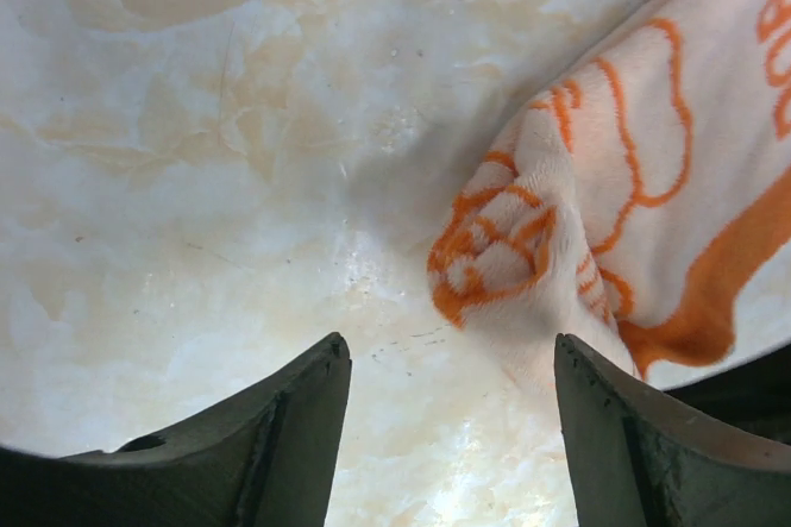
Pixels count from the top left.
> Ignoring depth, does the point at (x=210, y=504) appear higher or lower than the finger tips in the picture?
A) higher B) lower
B
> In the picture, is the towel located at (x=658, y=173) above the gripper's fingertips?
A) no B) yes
B
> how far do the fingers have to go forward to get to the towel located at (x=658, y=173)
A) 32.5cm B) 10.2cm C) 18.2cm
B
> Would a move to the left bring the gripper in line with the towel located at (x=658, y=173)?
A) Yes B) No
B
